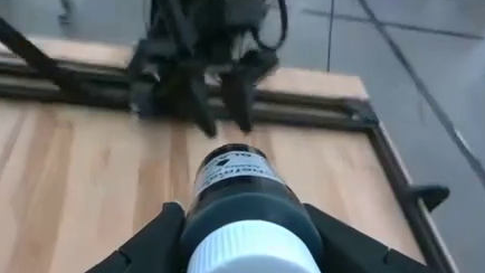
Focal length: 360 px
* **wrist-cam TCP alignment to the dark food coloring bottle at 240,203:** 3mm to the left; 17mm up
